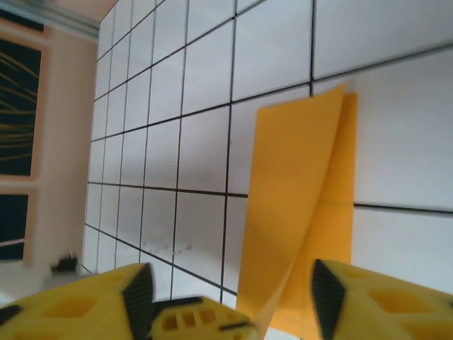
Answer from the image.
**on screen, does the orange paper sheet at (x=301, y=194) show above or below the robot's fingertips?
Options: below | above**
above

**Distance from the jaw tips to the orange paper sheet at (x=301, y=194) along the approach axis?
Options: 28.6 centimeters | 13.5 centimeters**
13.5 centimeters

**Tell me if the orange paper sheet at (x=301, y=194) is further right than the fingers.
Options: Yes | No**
Yes

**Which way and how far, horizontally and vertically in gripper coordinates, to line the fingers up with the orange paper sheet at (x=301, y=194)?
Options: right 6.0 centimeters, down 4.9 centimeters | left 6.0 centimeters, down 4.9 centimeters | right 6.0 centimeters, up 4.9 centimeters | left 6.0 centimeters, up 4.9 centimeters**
right 6.0 centimeters, down 4.9 centimeters

